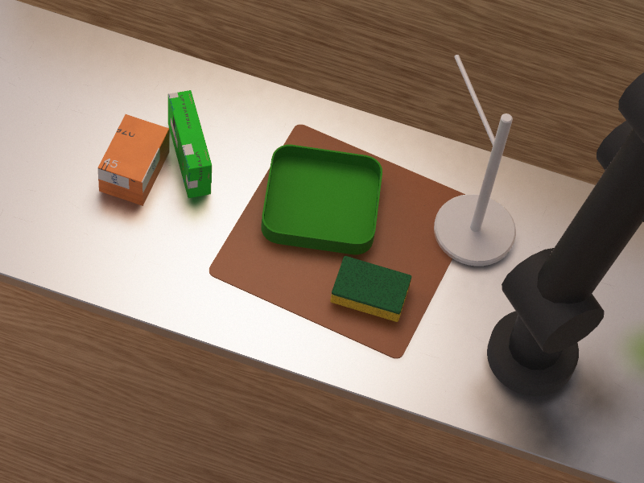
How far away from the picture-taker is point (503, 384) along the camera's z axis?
267.4 centimetres

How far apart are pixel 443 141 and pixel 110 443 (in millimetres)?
900

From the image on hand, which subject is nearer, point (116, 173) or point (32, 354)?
point (116, 173)

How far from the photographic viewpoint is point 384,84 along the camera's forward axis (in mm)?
3301

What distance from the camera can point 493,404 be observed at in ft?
8.724

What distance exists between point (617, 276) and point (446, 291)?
0.287 meters

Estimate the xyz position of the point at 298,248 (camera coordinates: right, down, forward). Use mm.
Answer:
(-39, 11, 2779)

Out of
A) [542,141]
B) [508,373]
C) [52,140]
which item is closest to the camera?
[508,373]

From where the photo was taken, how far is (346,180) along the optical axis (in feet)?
9.362

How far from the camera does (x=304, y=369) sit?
104.95 inches

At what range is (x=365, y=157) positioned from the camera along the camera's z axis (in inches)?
112.13

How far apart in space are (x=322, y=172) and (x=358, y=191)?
7.0cm

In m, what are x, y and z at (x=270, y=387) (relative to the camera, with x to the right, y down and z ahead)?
(-0.102, 0.288, 3.357)

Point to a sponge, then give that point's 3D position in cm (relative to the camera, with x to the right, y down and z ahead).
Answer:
[370, 288], at (7.7, 7.5, 271.3)

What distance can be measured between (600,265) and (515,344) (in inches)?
10.43

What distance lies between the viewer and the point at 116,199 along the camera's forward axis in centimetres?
280.6

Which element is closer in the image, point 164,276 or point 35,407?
point 164,276

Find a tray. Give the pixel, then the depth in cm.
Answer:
(322,200), 282.9 cm

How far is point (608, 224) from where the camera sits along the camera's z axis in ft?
7.738
